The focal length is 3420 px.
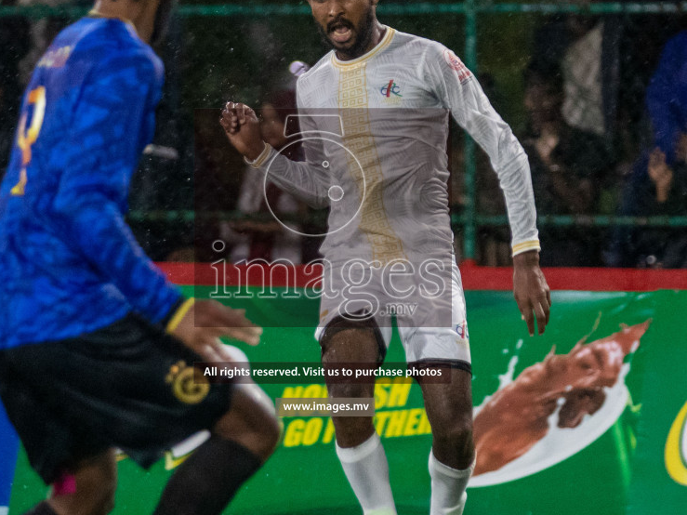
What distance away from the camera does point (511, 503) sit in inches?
614

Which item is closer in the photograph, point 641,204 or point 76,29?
point 76,29

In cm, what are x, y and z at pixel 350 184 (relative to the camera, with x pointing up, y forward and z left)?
(26, 1229, -3)

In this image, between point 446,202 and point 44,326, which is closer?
point 44,326

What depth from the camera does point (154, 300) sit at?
794 cm

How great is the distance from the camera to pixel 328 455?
1581 cm

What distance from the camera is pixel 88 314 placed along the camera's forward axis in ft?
26.9

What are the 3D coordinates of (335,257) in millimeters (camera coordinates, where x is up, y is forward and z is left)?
(-2, 12211, 30)

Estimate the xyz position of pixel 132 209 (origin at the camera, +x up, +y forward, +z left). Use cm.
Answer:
(25, 1806, 111)

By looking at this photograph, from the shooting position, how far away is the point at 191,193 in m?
18.0

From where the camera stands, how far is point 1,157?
1827 centimetres

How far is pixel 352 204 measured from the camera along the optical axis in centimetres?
1224

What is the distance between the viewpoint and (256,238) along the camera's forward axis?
56.4 feet

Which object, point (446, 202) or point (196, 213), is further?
point (196, 213)

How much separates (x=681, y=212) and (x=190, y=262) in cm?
248

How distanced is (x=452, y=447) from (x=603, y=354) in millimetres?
3725

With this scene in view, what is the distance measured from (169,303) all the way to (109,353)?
0.89 feet

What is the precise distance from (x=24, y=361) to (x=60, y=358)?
0.10m

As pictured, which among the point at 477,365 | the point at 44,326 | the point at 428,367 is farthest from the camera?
the point at 477,365

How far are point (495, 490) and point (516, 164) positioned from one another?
4.22m

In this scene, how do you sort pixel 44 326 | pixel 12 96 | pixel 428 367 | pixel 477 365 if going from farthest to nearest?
pixel 12 96, pixel 477 365, pixel 428 367, pixel 44 326

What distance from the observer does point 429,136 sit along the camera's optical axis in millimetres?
12245

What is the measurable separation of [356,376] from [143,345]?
3.76 meters
